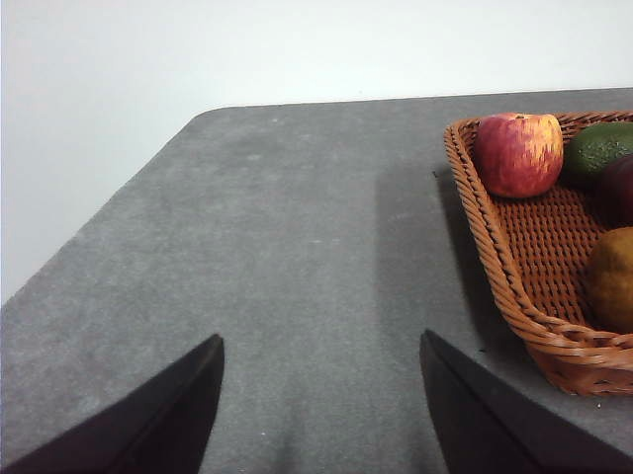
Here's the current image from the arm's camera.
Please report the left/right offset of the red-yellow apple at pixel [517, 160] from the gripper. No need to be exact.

15 cm right

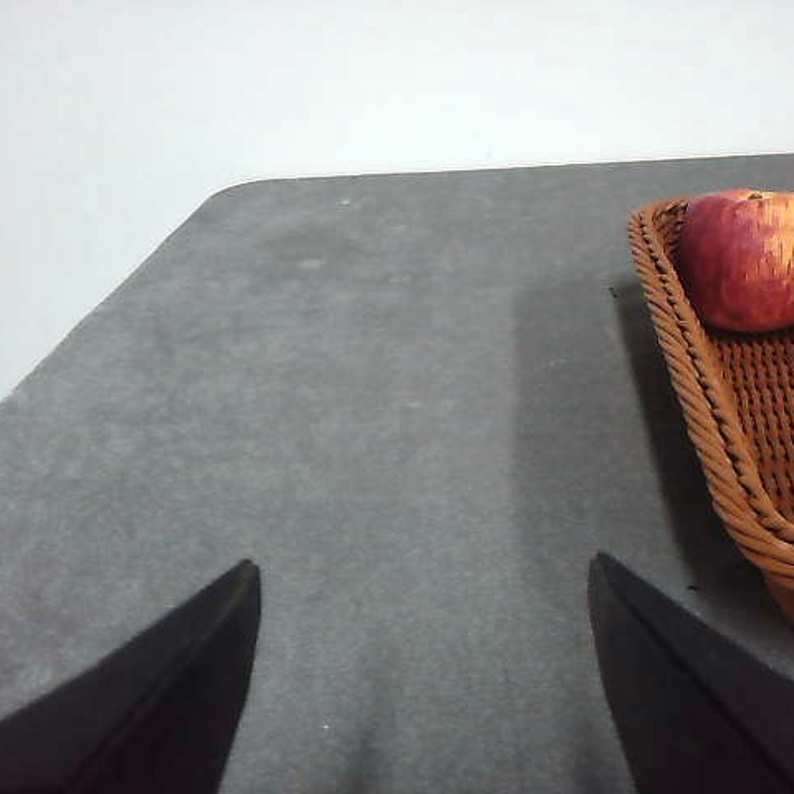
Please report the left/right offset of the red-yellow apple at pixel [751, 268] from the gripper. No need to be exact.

15 cm right

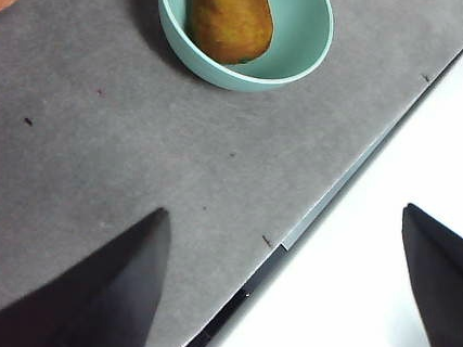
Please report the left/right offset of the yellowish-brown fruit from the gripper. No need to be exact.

4 cm left

